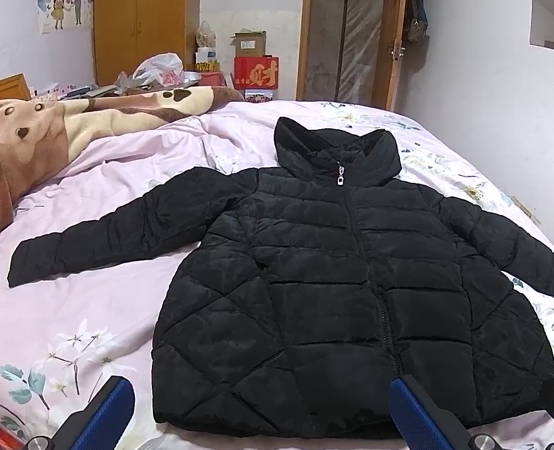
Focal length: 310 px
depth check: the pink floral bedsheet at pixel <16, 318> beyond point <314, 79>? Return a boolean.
False

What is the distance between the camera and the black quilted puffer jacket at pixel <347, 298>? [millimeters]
348 millimeters.

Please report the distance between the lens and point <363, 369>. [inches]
10.5 inches.

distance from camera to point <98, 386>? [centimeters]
24.0 centimeters.

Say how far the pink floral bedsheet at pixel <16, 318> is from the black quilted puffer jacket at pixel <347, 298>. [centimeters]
45.4 centimeters.

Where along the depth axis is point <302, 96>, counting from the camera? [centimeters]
293.3 centimeters.

